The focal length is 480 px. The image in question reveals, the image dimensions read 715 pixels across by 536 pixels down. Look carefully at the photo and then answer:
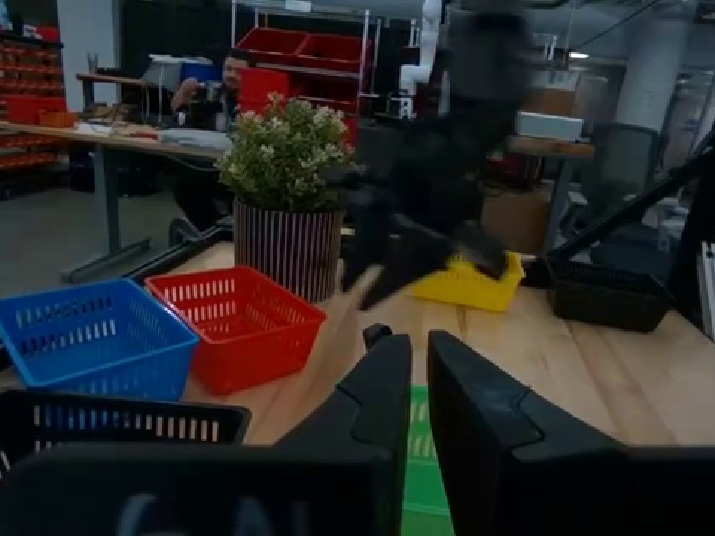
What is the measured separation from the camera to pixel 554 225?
2306 millimetres

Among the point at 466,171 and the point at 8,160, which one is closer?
the point at 466,171

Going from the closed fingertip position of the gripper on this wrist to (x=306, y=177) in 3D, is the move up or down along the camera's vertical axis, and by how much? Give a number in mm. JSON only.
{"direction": "up", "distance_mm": 122}

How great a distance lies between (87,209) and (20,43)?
142.4 cm

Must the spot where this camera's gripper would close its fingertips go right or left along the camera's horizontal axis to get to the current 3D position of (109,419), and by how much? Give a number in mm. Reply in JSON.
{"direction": "left", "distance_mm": 164}

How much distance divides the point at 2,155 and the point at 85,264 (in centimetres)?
230.2

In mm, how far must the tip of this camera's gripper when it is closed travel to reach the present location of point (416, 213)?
285

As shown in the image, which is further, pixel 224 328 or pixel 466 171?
pixel 224 328

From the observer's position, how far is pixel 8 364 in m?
0.44

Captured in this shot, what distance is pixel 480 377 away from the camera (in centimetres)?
7.9

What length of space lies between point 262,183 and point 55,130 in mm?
2538

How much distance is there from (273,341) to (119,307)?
16.2 cm

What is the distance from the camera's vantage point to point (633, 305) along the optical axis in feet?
2.15

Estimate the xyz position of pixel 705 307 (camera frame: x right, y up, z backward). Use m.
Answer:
(0.531, -0.060, -0.702)

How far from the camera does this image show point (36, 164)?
484.0cm

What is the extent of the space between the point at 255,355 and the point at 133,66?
4.68 metres

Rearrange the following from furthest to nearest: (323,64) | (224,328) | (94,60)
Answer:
1. (94,60)
2. (323,64)
3. (224,328)

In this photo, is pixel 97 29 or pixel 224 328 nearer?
pixel 224 328

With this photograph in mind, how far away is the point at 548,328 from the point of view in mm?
646

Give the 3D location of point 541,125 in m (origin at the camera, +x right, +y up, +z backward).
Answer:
(0.780, 0.601, -2.001)

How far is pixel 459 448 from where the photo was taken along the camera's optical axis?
0.260 ft

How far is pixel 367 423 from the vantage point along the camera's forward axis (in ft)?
0.21

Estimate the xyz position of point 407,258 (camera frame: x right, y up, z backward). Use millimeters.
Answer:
(40, 7, -380)

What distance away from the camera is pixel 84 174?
16.754 feet

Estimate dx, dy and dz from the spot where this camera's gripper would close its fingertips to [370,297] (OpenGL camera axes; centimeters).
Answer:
(-0.5, -0.3, -28.2)

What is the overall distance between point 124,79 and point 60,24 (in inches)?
42.72

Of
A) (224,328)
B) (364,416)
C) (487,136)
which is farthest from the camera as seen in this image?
(224,328)
